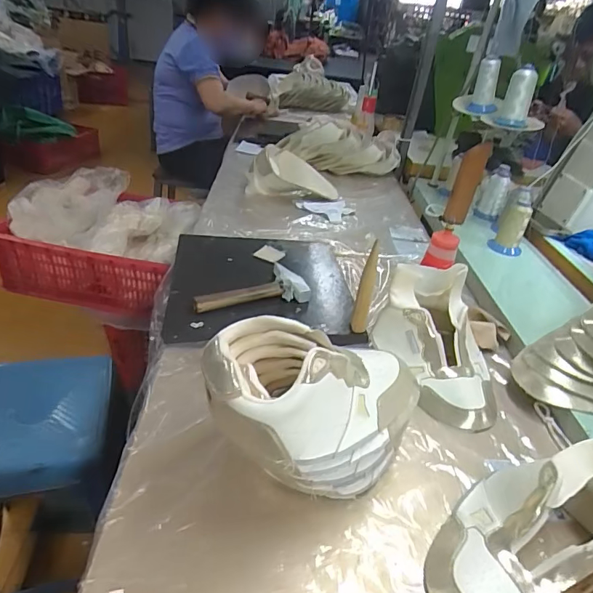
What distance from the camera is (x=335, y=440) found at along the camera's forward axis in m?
0.39

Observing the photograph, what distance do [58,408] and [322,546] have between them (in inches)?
23.97

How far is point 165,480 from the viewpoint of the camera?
1.505 ft

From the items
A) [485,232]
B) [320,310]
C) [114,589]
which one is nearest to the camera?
[114,589]

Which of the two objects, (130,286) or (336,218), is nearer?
(336,218)

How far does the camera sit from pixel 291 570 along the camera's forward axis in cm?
39.9

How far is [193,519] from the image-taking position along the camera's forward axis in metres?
0.43

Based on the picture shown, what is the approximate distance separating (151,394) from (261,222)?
0.50 meters

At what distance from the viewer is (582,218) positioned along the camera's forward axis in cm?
99.8

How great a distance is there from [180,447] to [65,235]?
3.170 ft

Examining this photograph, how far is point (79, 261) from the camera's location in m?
1.16

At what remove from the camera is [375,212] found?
1.09 meters

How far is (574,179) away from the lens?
3.406 ft

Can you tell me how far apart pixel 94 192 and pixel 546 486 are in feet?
4.38

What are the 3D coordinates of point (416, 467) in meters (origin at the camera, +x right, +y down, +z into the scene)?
(0.138, 0.196, 0.509)

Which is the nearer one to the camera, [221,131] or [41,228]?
[41,228]

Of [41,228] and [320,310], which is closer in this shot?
[320,310]

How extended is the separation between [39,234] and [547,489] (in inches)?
51.38

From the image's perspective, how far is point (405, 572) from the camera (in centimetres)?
40.7

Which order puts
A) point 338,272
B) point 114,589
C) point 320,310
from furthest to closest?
point 338,272 → point 320,310 → point 114,589

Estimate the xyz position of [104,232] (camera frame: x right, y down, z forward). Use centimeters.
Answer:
(-52.3, -17.3, 121.0)

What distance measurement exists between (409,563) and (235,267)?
532 millimetres

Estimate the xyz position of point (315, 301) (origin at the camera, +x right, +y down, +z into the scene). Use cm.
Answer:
(3.1, 0.9, 71.7)
